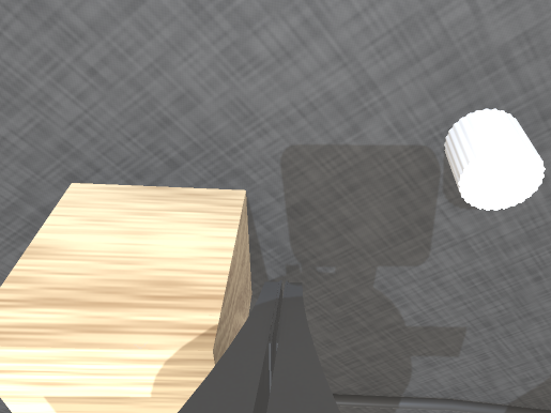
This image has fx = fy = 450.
**how far do my fingers have to go to hit point 518,214, each way
a. 3.0 inches to the right, 0.6 inches up, 1.0 inches forward
b. 3.0 inches to the left, 0.6 inches up, 1.0 inches forward**
a. 3.0 inches to the right, 0.6 inches up, 1.0 inches forward

**how far is the cube off the gripper centerline, left or right?
a. 1.5 inches to the left
b. 1.5 inches to the right**
a. 1.5 inches to the left

**How far sideways must you move the gripper to be aligned with the cap?
a. 2.1 inches to the left
b. 2.1 inches to the right**
b. 2.1 inches to the right

